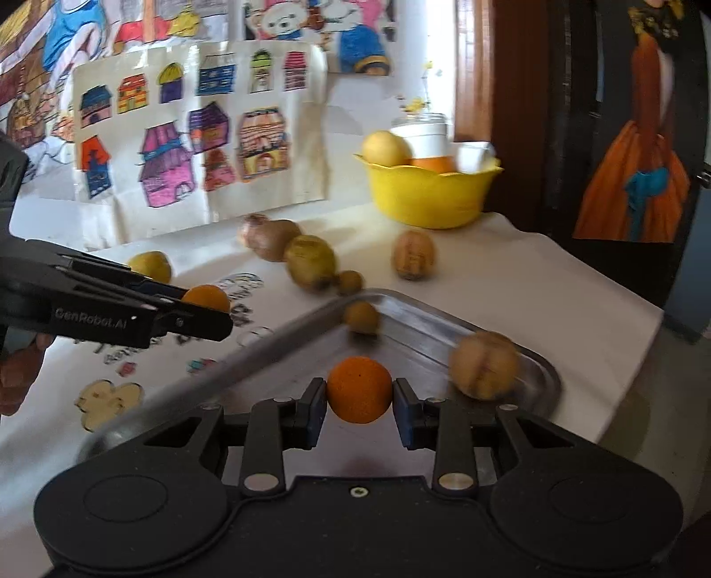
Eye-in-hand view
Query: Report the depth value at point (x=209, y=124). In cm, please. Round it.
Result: 36cm
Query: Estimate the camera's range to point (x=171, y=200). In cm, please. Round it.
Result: 38cm
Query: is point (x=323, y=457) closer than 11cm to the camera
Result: no
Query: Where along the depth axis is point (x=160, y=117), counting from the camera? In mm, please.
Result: 318mm
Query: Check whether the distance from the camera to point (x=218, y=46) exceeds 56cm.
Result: no
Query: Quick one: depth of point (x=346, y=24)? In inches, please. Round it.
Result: 15in
